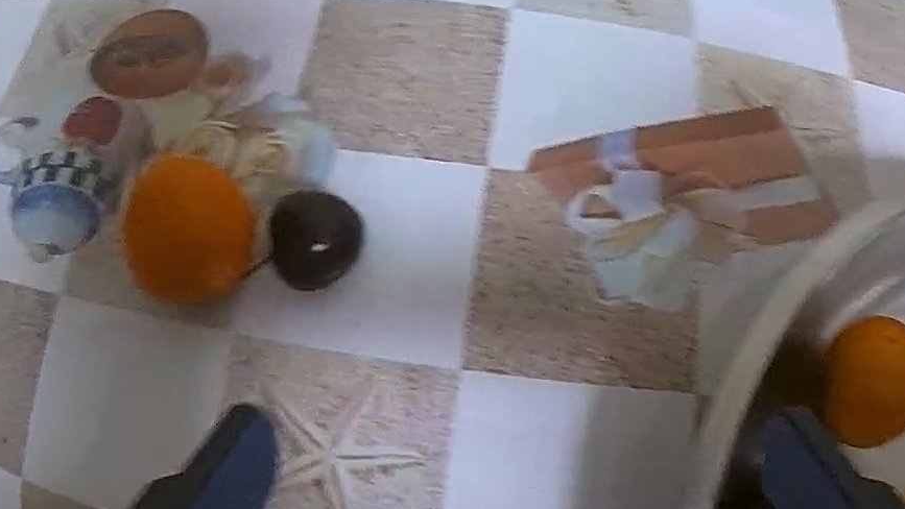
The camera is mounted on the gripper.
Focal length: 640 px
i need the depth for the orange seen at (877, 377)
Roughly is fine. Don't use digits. Fifteen centimetres.
